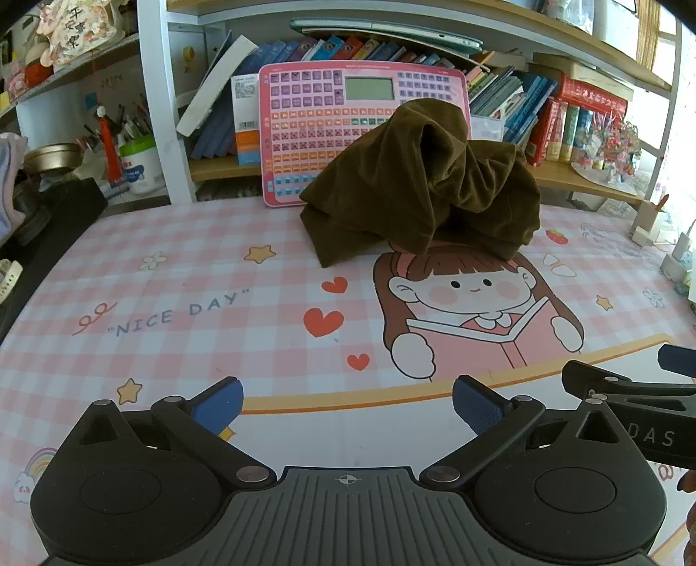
* **the pink cartoon table mat at column 217, row 277 camera depth (cm):** 31.5
* **line length point column 506, row 224 to the pink toy keyboard at column 330, row 112 (cm):** 27.3
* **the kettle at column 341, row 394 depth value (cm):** Not in this picture.
* **extra camera distance point column 284, row 188 compared to the dark brown garment at column 425, row 187 (cm):** 18.3
